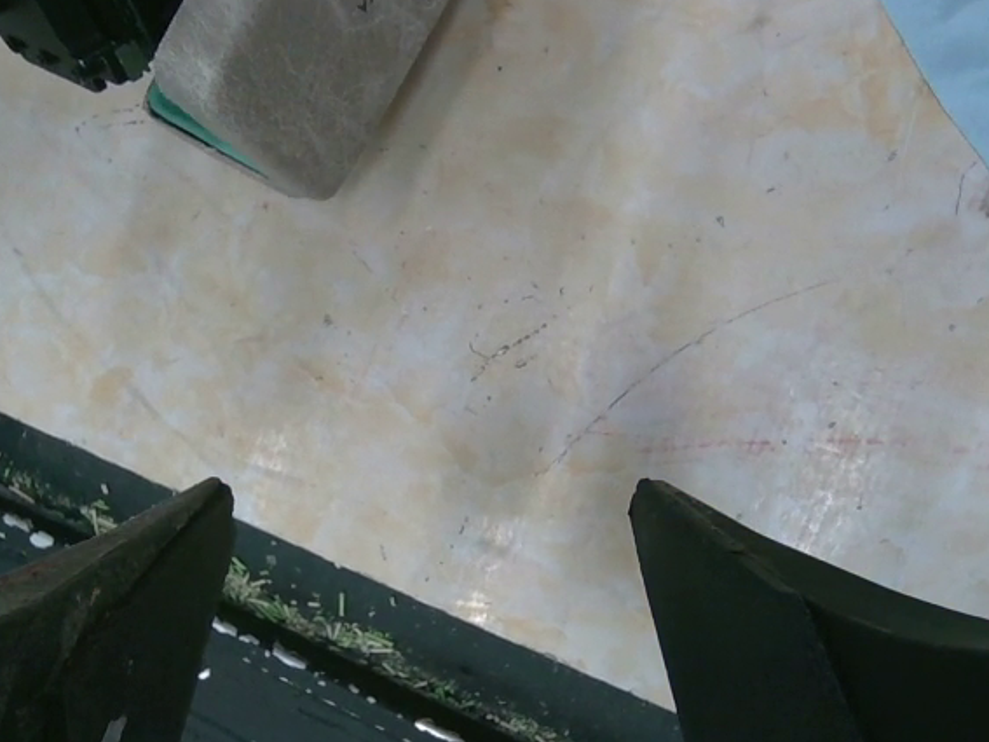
The separation between the fingertips and the light blue cleaning cloth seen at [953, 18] measures 0.200 metres.
